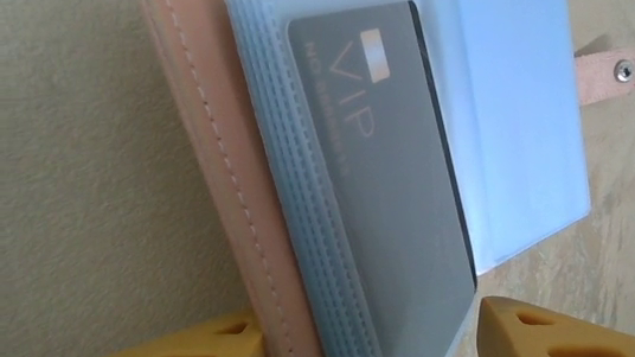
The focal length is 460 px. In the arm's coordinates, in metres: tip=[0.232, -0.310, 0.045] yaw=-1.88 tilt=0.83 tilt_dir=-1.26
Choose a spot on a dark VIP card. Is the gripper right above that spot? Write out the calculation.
Dark VIP card: pixel (361, 62)
Going straight down, the gripper lands at: (378, 319)
Error right in the picture ≈ -0.002 m
Error up in the picture ≈ 0.052 m
Picture right, in the arm's axes = (cos(yaw), sin(yaw)) = (cos(-1.88), sin(-1.88)) = (-0.304, -0.953)
Picture up, in the arm's axes = (-sin(yaw), cos(yaw)) = (0.953, -0.304)
Move = error right × picture right + error up × picture up = -0.002 × (-0.304, -0.953) + 0.052 × (0.953, -0.304) = (0.050, -0.014) m
Goal = tip + move = (0.232, -0.310) + (0.050, -0.014) = (0.282, -0.324) m
Length of the move = √(0.050² + (-0.014)²) = 0.052 m
Lined up (within 0.02 m)? 0.052 ≥ 0.02, so no
